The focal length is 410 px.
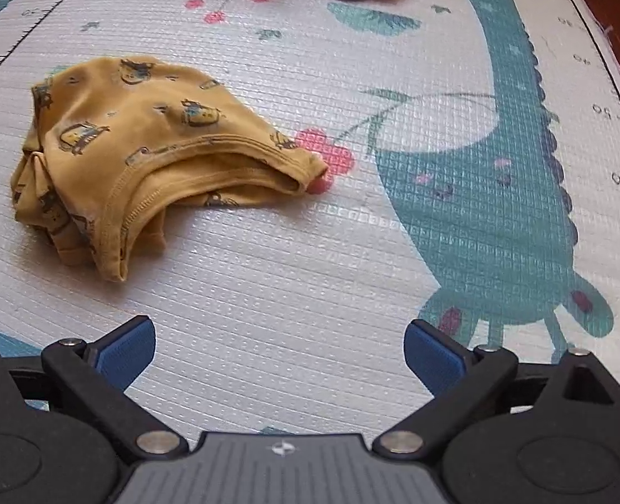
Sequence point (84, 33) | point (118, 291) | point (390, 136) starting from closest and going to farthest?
point (118, 291) < point (390, 136) < point (84, 33)

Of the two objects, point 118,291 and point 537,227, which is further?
point 537,227

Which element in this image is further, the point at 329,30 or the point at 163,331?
the point at 329,30

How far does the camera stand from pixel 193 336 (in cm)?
24.6

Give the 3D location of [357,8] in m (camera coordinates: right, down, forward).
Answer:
(0.059, -0.277, 0.414)

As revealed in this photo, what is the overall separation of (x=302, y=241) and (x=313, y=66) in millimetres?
185

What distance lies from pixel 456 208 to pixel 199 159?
193 millimetres

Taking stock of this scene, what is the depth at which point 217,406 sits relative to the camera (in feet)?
0.750

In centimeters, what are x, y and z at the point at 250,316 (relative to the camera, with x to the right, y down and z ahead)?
(-3.7, 4.0, 25.5)

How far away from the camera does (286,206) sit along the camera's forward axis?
291mm

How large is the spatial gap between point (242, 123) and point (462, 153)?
181 mm

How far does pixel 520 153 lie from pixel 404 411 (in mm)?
242

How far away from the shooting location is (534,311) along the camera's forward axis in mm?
263

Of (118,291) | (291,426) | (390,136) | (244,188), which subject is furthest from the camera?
(390,136)

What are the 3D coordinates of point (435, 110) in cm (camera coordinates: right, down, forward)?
(11.3, -12.4, 34.2)

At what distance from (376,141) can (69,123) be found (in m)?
0.235

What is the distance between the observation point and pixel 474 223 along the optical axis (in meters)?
0.293

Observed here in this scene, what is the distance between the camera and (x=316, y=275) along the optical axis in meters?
0.269

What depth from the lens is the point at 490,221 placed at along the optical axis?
0.295m

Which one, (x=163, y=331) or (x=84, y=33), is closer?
(x=163, y=331)

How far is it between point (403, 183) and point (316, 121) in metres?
0.089

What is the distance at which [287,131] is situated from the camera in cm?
32.2

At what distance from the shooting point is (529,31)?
42.5cm
